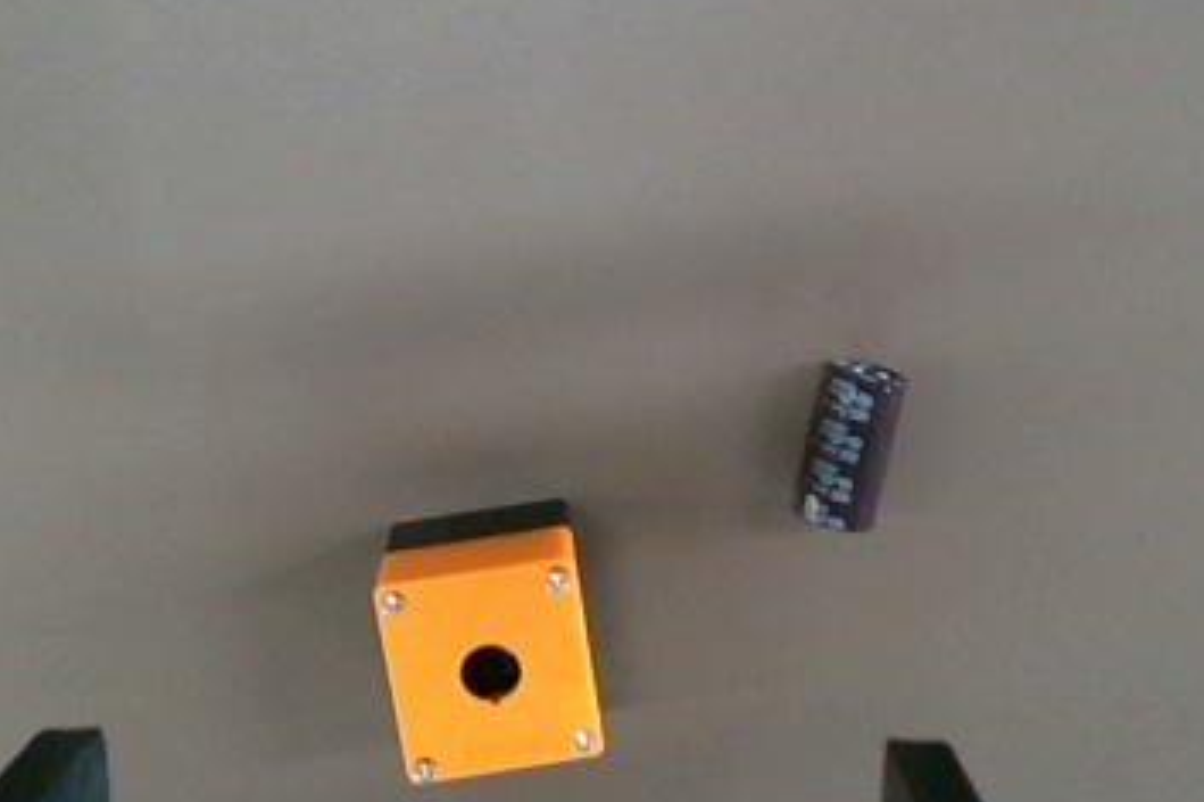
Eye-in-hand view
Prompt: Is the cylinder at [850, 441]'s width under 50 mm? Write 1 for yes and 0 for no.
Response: 1

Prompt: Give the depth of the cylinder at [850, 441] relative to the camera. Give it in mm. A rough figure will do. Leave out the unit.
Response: 503

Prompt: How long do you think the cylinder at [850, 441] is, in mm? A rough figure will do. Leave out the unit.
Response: 66

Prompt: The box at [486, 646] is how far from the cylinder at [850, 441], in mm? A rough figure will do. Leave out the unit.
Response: 156

